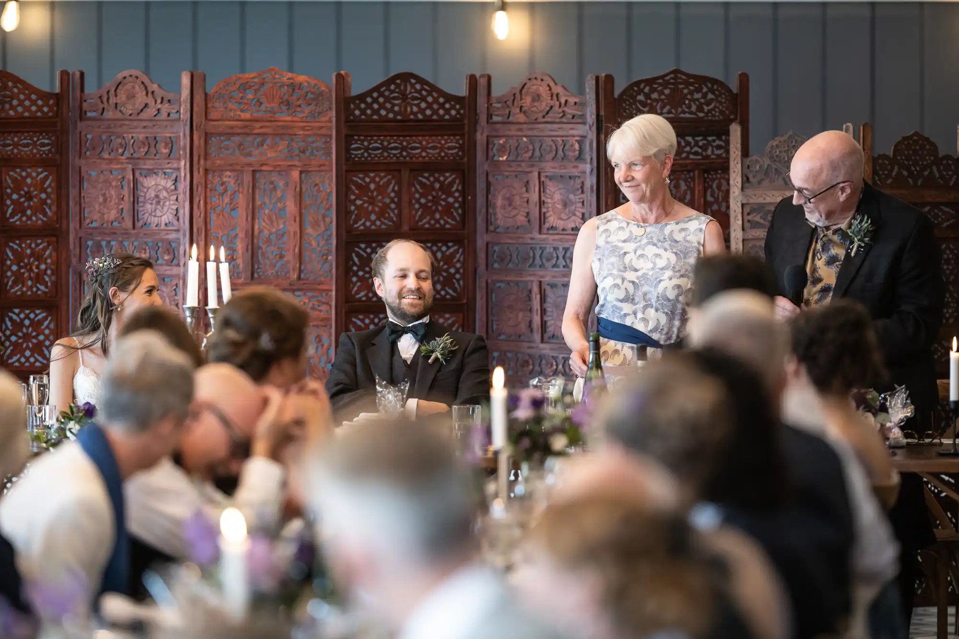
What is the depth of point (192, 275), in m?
7.848
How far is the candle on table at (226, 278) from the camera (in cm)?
802.3
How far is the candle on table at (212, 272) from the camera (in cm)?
886.3
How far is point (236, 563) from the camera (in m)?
2.805
